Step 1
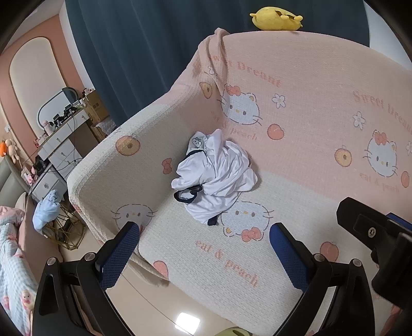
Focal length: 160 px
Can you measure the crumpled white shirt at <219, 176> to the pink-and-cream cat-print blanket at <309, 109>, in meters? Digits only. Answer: 0.40
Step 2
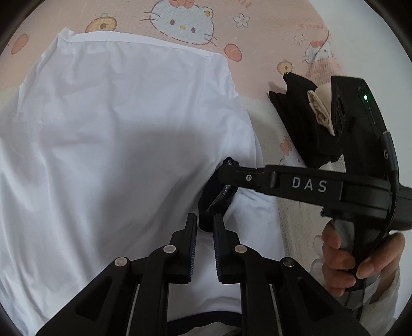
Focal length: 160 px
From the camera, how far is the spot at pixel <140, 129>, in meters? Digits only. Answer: 0.15
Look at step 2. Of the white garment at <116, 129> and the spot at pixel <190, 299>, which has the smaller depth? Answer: spot at pixel <190, 299>
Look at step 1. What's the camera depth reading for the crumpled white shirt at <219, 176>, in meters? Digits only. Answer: 0.38
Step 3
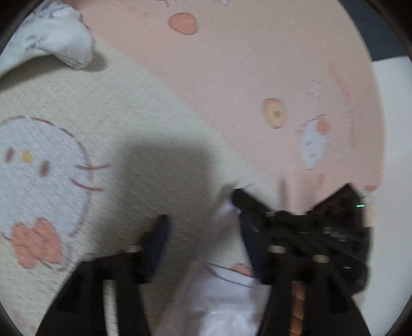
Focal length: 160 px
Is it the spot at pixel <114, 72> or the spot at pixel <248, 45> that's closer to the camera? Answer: spot at pixel <114, 72>
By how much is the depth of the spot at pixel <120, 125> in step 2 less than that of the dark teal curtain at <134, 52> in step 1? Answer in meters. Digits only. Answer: 0.35
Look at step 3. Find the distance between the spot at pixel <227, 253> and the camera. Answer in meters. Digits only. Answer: 0.14
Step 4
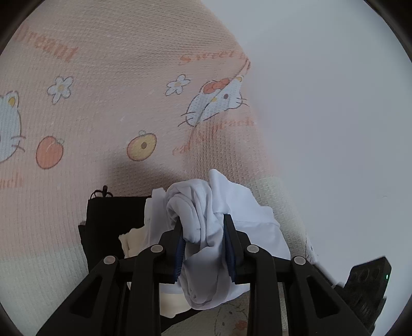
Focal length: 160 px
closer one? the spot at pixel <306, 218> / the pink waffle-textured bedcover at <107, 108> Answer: pink waffle-textured bedcover at <107, 108>
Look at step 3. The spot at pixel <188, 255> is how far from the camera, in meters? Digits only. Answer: 0.11
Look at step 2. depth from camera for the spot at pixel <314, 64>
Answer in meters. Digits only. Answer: 0.37
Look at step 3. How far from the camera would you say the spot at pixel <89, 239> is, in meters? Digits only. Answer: 0.07
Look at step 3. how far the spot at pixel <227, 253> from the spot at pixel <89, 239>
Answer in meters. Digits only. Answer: 0.12
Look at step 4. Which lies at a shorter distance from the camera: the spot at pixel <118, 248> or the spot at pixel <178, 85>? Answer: spot at pixel <118, 248>
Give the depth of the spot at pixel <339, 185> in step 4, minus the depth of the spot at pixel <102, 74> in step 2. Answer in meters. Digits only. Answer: 0.12
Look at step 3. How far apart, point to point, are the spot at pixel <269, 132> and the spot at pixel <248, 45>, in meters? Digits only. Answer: 0.19
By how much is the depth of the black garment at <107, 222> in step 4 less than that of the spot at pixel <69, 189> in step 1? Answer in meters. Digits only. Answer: 0.07
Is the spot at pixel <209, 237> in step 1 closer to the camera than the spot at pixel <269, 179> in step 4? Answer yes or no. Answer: No.
